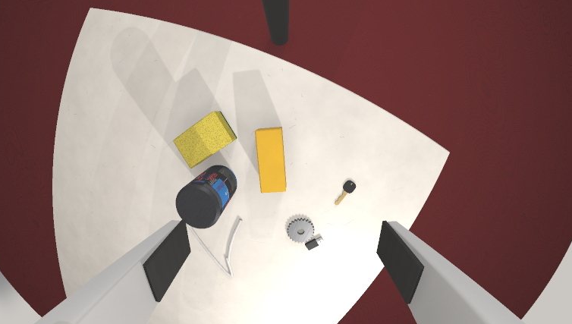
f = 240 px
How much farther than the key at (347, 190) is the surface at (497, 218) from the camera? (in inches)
34.6
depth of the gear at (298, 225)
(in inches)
16.7
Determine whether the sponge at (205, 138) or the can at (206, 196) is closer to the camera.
can
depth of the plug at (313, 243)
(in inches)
17.0
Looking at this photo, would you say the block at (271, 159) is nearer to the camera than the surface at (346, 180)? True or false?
True.
